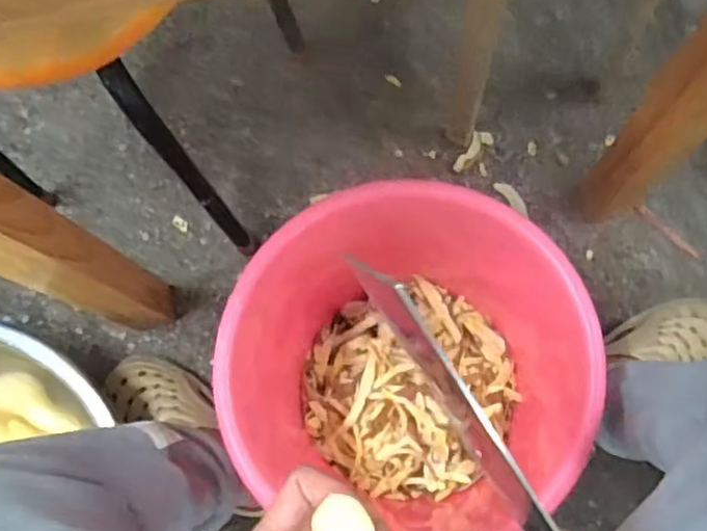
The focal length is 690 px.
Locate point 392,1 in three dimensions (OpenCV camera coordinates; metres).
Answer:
(0.063, -0.410, 1.085)

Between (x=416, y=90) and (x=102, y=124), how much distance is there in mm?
481

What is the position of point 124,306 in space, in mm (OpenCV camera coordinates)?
(-286, 51, 875)

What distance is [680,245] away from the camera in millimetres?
958

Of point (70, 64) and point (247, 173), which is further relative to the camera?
point (247, 173)

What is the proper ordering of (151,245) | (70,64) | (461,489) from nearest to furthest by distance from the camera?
(70,64), (461,489), (151,245)

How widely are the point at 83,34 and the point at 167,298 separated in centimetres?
44.4

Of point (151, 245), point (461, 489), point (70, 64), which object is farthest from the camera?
point (151, 245)

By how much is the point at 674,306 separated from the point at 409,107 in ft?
1.584

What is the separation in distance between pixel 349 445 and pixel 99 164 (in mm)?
572

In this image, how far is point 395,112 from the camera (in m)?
1.065

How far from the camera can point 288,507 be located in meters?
0.323

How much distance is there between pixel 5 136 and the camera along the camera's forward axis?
107.0cm

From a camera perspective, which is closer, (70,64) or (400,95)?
(70,64)

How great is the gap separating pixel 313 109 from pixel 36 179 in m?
0.421

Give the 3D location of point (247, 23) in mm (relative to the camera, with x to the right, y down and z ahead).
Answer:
(-161, -371, 1082)

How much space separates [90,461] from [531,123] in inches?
29.83

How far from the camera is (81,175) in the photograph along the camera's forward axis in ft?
3.453

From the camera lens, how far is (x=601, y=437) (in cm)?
71.3

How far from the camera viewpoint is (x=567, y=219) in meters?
0.975

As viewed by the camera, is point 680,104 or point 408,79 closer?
point 680,104

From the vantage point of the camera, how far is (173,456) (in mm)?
694

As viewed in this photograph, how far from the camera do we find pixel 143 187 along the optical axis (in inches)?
40.87
